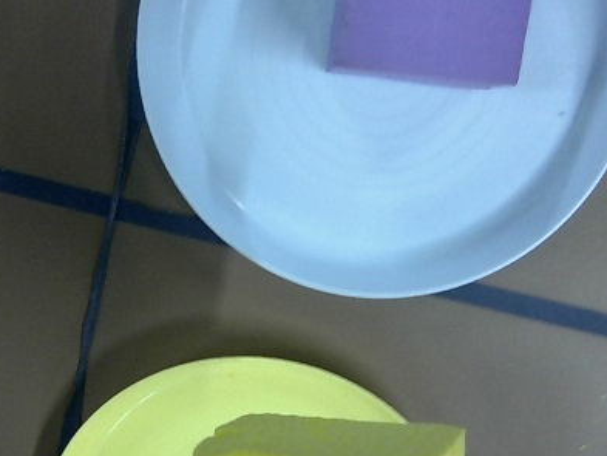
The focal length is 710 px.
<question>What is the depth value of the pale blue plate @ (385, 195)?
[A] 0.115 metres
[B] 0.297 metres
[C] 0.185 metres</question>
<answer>[B]</answer>
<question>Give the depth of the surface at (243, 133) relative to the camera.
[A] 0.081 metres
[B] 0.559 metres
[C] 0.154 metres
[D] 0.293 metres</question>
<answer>[D]</answer>
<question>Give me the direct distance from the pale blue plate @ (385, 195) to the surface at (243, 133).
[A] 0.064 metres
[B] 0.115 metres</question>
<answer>[A]</answer>
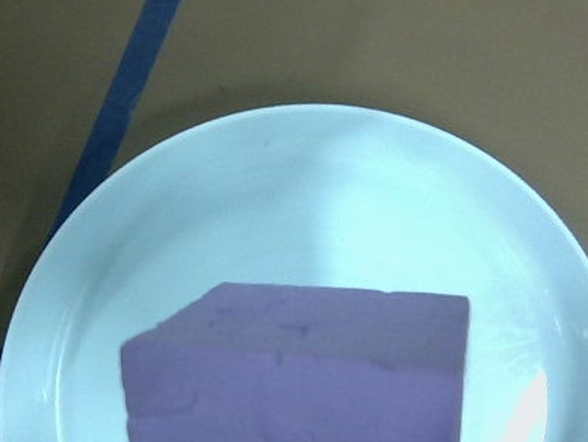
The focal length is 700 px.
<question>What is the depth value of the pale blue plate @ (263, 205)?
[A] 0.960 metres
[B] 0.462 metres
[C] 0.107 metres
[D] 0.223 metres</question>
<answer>[D]</answer>
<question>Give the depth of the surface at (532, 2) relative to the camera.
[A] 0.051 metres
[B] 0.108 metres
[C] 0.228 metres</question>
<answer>[C]</answer>
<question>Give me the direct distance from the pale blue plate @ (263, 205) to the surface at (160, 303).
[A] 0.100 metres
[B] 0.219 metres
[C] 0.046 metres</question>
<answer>[C]</answer>
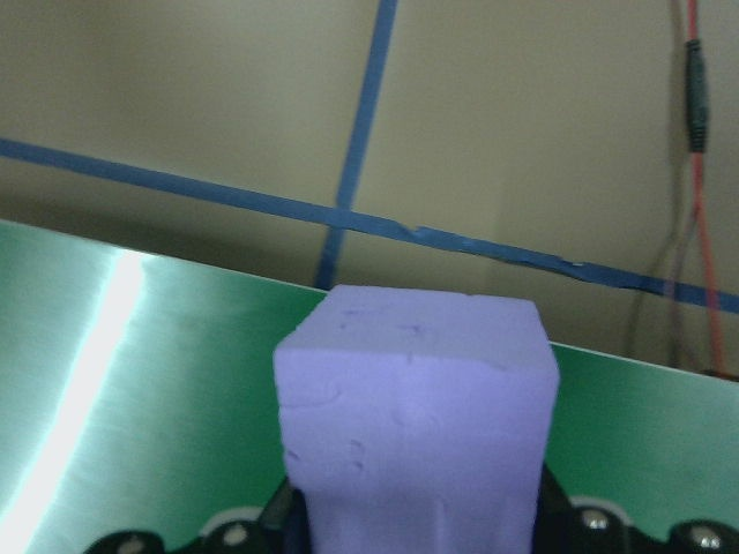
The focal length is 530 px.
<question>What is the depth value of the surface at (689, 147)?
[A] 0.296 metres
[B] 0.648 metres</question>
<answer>[A]</answer>
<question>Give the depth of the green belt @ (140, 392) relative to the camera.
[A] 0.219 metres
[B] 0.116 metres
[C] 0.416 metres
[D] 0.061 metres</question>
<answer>[A]</answer>
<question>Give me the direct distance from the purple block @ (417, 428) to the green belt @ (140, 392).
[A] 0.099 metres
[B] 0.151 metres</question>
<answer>[B]</answer>
